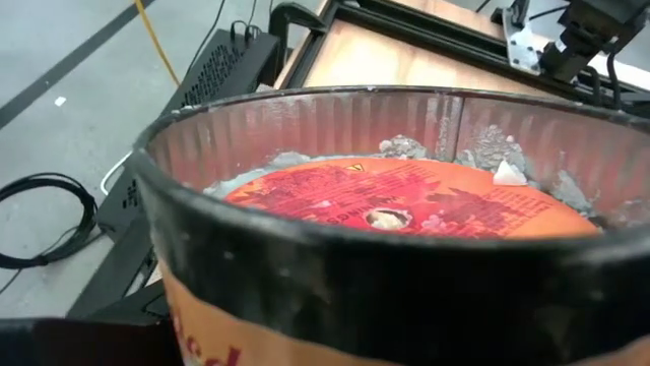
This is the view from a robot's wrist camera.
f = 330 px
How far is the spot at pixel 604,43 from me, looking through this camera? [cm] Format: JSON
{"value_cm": 46.0}
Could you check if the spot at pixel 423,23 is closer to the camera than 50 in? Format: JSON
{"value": true}
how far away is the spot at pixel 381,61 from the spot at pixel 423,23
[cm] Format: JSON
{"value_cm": 13.1}
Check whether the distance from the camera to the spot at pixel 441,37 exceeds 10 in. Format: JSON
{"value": true}
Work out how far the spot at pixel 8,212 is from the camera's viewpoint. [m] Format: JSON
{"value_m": 1.009}
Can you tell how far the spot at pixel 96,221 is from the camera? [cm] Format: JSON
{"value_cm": 54.4}
